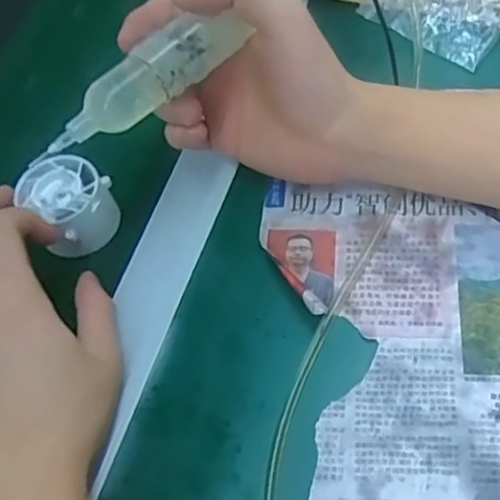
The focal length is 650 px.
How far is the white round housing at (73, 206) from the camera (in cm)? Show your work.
Edges: (39, 159), (103, 247)
Actual span ~ 6.5 cm
Span in the image = sqrt((103 - 39)**2 + (247 - 159)**2) = 109 px
Depth = focal length * actual span / span in the image = 650 * 6.5 / 109 = 38.8 cm
